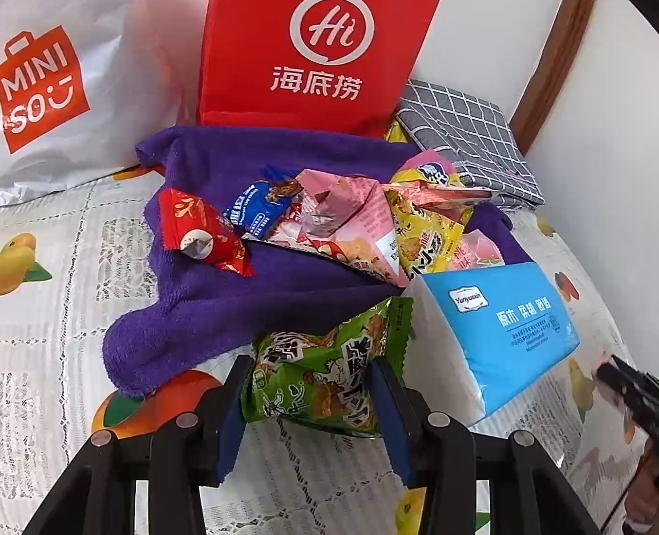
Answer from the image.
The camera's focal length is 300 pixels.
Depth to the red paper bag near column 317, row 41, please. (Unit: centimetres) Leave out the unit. 22.6
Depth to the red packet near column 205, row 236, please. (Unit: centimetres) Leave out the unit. 15.8
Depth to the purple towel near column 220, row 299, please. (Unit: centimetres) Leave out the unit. 13.8
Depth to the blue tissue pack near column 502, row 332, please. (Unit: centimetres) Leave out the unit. 14.8
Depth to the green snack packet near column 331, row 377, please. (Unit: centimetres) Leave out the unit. 10.5
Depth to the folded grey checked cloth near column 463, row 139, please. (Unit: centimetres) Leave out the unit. 39.4
